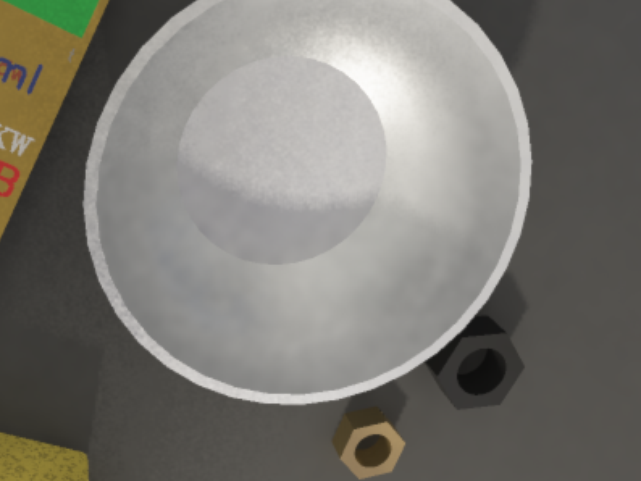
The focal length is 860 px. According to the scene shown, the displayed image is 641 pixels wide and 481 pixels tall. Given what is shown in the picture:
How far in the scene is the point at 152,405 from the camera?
0.267 m

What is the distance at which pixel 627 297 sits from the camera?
302 mm

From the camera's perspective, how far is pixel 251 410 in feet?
0.911

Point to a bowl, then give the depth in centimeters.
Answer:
(307, 183), 25.2 centimeters

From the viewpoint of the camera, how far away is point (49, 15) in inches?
8.33

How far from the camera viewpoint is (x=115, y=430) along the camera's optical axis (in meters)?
0.267

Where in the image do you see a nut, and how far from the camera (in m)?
[375,454], 0.291 m

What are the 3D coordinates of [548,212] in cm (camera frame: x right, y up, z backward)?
(7.2, 0.9, -28.2)

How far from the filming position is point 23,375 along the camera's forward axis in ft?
0.828

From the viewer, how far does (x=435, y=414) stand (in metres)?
0.297

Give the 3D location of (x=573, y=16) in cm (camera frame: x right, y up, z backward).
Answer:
(7.4, 6.6, -26.2)

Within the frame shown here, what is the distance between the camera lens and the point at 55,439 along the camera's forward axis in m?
0.262
